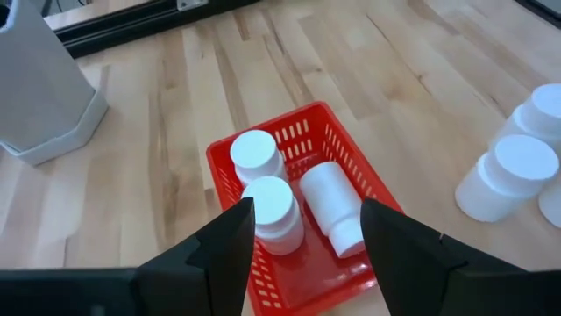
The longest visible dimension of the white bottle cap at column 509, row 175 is three inches.
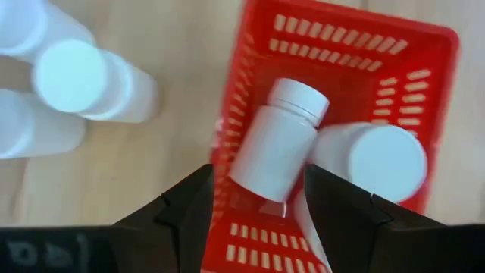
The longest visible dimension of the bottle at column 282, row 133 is three inches.
